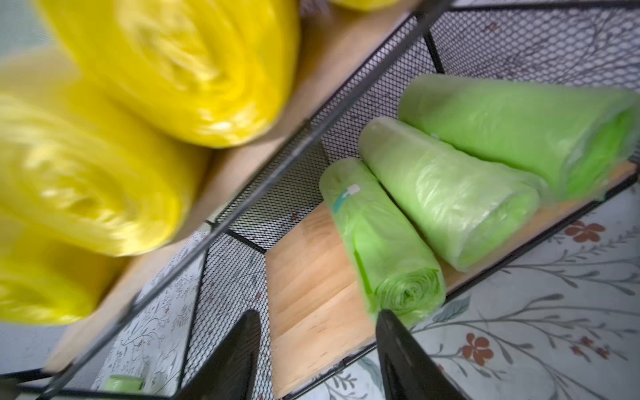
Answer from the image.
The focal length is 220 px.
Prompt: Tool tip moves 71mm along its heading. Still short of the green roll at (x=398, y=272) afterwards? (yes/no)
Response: no

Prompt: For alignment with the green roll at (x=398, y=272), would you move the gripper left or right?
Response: right

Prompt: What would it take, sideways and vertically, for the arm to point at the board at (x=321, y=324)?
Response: right by 2mm / down by 95mm

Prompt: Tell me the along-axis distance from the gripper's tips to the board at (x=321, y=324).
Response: 67mm

